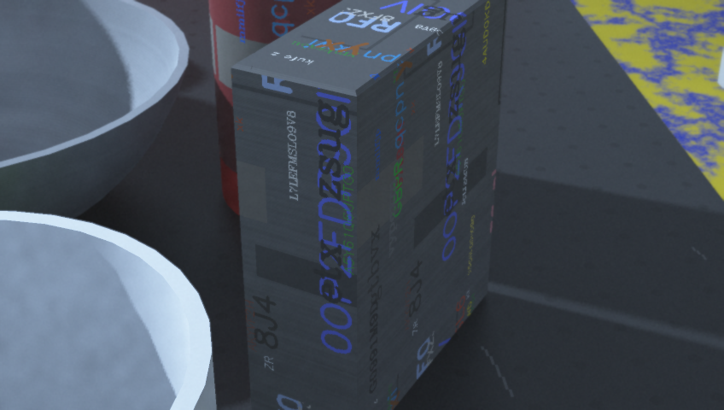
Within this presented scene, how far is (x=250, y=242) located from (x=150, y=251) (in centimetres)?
6.2

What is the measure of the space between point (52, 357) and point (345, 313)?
63 millimetres

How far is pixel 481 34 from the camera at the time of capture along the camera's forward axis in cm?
26.0

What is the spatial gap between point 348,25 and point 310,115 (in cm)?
3.2

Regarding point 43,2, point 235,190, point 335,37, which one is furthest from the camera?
point 43,2

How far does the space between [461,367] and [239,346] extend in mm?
58

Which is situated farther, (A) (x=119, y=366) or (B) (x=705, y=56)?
(B) (x=705, y=56)

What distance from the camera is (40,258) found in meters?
0.192

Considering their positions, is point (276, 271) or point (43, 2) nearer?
point (276, 271)

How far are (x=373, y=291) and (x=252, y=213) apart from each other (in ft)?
0.102

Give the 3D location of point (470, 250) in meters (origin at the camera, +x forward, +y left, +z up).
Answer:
(0.290, -0.028, -0.012)

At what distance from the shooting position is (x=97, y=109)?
1.250 ft

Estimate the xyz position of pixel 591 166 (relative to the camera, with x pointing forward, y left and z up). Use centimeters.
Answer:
(38.0, -7.8, 1.3)

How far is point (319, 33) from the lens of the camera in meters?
0.237

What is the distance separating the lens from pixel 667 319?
0.302 metres

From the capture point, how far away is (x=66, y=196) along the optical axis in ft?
0.985

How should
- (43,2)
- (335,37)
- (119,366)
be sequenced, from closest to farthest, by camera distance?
(119,366), (335,37), (43,2)

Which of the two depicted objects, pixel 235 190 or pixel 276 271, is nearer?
pixel 276 271

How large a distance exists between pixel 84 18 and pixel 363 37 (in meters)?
0.186

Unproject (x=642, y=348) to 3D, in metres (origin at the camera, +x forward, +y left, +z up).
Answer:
(0.291, -0.073, -0.037)

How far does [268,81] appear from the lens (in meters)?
0.220

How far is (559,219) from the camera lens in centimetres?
34.8

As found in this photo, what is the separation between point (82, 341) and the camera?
198mm
